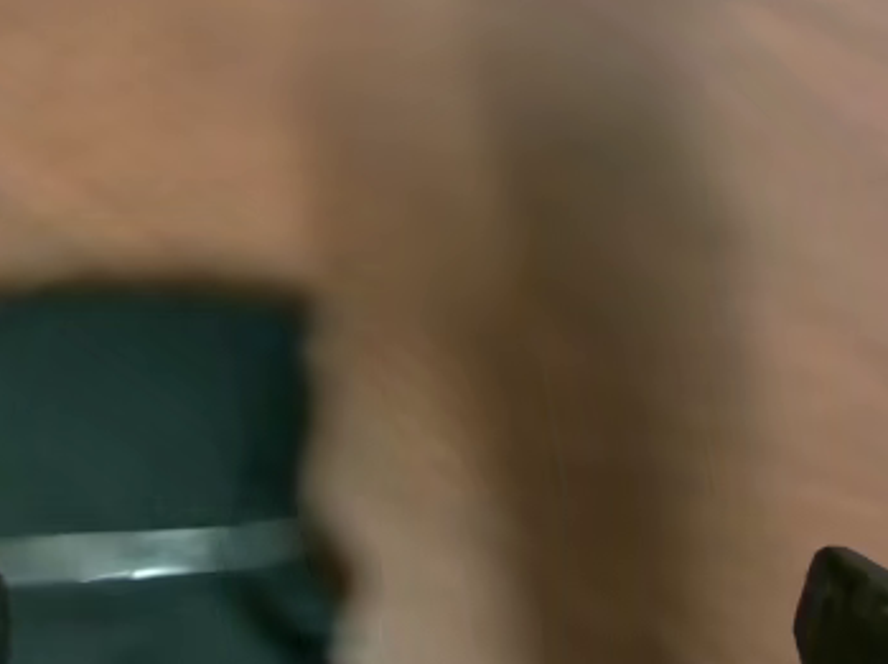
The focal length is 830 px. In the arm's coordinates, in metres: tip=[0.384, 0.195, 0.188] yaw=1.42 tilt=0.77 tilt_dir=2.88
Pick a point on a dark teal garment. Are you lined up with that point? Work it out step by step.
Dark teal garment: at (115, 395)
Spot straight below the gripper: (319, 578)
Offset right in the image ≈ -0.064 m
Offset up in the image ≈ 0.052 m
Image right, in the arm's axes = (cos(yaw), sin(yaw)) = (cos(1.42), sin(1.42)) = (0.150, 0.989)
Image up, in the arm's axes = (-sin(yaw), cos(yaw)) = (-0.989, 0.150)
Move = offset right × image right + offset up × image up = -0.064 × (0.150, 0.989) + 0.052 × (-0.989, 0.150) = (-0.061, -0.055) m
Target = tip + move = (0.384, 0.195) + (-0.061, -0.055) = (0.323, 0.140) m
Length of the move = √((-0.061)² + (-0.055)²) = 0.082 m
Lined up (within 0.02 m)? 0.082 ≥ 0.02, so no
